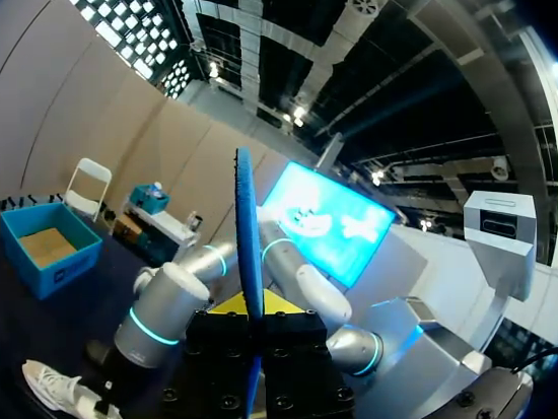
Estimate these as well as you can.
Between the spot at pixel 182,128 and the spot at pixel 145,48, the more distant from the lens is the spot at pixel 145,48.
From the camera's viewpoint, the farther of the spot at pixel 343,269 and the spot at pixel 198,153 is the spot at pixel 198,153.
The spot at pixel 201,30 lies at roughly 4.14 metres from the camera.
The Euclidean distance from the spot at pixel 182,128 to the spot at pixel 343,269 measures 2.35 metres.
A string stretched from the spot at pixel 145,48 to the spot at pixel 376,296 would measure 7.31 metres.
As the crow flies, the spot at pixel 305,134 to the spot at pixel 198,153 is 5.69 metres.
Of the spot at pixel 305,134 and the spot at pixel 376,296, the one sitting further away is the spot at pixel 305,134.
